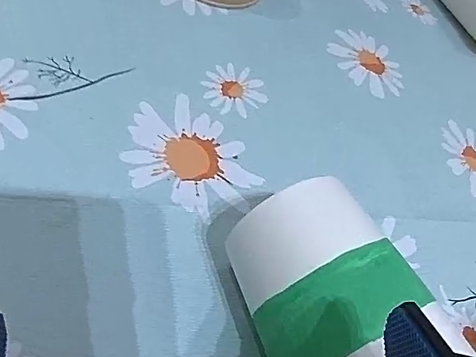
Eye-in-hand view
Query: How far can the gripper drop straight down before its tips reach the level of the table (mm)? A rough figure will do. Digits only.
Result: 51
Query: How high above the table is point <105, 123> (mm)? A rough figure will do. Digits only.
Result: 0
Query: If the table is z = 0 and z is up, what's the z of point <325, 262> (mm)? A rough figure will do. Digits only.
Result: 55
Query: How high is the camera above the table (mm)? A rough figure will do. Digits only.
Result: 176
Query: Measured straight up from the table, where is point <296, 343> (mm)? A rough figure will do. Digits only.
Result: 41
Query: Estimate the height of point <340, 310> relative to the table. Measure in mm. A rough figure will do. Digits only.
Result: 55
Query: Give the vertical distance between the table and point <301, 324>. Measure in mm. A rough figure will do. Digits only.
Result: 45
